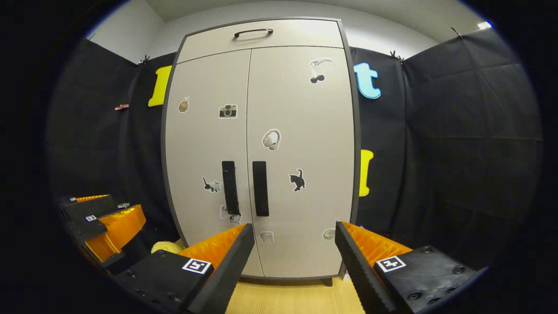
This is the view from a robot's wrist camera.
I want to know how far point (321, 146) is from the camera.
It's about 38.4 cm away.
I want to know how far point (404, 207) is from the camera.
It's about 74.5 cm away.
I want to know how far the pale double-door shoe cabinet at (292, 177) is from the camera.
It's about 40.0 cm away.
